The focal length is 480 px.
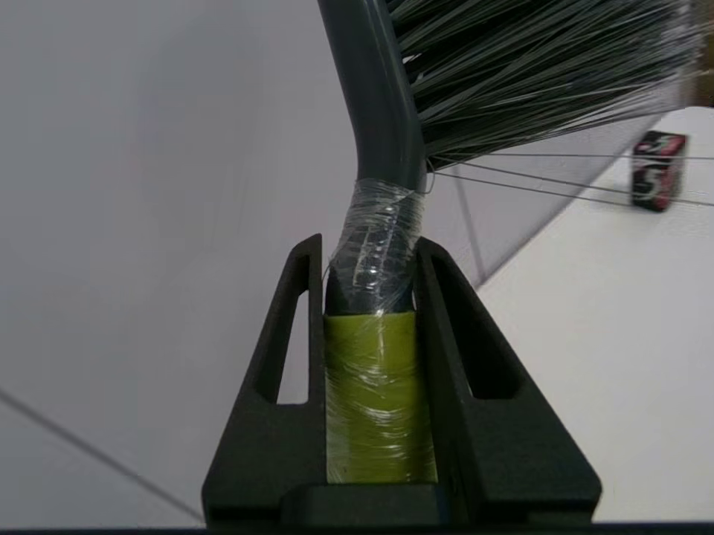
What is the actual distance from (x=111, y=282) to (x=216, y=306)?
88 millimetres

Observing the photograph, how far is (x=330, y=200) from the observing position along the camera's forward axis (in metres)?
0.438

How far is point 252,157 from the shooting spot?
378 mm

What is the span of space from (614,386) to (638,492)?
0.096 m

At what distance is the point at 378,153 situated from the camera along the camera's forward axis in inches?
4.42

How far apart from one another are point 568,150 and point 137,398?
22.19 inches

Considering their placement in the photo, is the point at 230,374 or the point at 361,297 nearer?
the point at 361,297

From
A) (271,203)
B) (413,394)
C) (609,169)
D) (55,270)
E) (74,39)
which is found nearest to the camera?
(413,394)

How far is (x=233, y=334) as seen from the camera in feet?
1.397

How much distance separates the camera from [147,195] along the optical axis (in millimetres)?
341

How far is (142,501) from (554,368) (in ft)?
1.368

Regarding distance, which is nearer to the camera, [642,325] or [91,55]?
[91,55]

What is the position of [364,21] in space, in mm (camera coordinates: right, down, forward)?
(1, -56, 110)

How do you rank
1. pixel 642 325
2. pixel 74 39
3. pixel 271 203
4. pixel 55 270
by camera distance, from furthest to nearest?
pixel 642 325, pixel 271 203, pixel 55 270, pixel 74 39

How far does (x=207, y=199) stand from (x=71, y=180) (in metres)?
0.094

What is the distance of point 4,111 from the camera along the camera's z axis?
27.8 centimetres

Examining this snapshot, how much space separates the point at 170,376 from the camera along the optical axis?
1.327 feet

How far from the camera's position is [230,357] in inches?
17.05

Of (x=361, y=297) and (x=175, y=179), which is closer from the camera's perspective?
(x=361, y=297)

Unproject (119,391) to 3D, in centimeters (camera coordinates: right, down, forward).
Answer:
(-19.6, 10.2, 38.3)

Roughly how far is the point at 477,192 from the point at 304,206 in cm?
21.9

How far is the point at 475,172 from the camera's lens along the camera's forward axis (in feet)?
1.732

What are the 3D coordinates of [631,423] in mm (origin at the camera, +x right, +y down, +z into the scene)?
(238, 136, 424)
